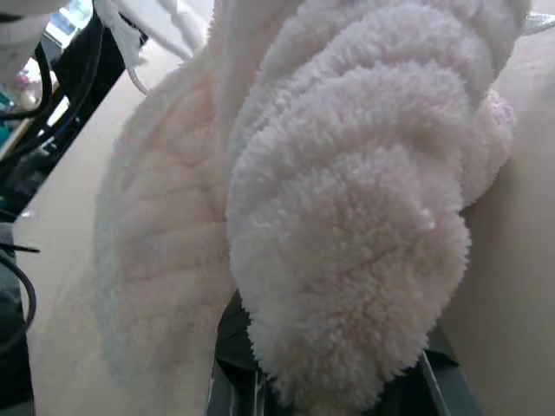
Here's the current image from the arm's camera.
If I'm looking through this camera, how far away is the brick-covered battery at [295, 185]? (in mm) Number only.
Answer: not in frame
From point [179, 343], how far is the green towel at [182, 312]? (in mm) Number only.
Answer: green towel not visible
